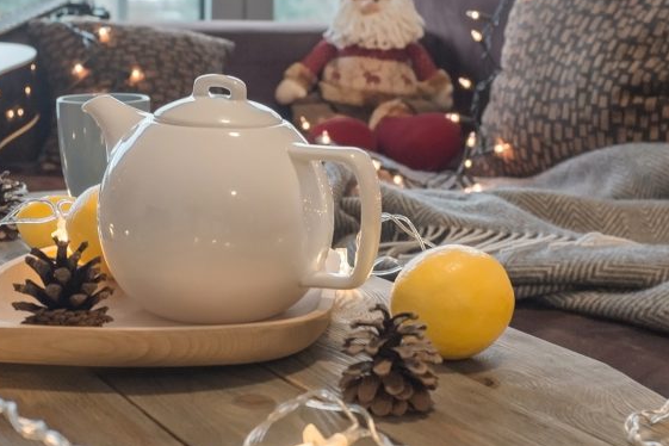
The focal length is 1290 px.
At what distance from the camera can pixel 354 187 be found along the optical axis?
163 centimetres

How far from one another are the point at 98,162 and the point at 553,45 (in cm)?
103

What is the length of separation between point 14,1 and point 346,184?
6.01ft

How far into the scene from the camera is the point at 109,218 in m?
0.78

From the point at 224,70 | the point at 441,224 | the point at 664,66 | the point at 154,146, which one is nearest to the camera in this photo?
the point at 154,146

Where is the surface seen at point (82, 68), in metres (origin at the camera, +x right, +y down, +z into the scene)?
(-0.42, -0.26, 2.15)

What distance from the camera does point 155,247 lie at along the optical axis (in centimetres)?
76

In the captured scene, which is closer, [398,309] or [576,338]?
[398,309]

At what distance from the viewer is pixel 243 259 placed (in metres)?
0.76

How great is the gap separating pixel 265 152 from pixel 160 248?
8 cm

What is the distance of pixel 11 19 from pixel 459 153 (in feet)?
2.71

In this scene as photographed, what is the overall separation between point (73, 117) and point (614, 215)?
0.75m

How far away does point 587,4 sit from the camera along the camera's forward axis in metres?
2.01

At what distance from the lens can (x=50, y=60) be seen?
2181mm

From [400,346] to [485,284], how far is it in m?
0.12

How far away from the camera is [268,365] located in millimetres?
799

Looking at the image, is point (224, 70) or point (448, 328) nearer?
point (448, 328)

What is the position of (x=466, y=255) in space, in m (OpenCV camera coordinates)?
(0.09, 0.02, 0.85)

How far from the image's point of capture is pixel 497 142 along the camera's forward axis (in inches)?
82.1

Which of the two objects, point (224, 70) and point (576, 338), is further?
point (224, 70)

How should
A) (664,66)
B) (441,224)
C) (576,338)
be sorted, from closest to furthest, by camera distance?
(576,338) < (441,224) < (664,66)

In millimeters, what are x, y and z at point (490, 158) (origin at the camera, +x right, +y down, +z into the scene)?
(254, -106, 2094)

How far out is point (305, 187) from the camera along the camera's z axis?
780mm
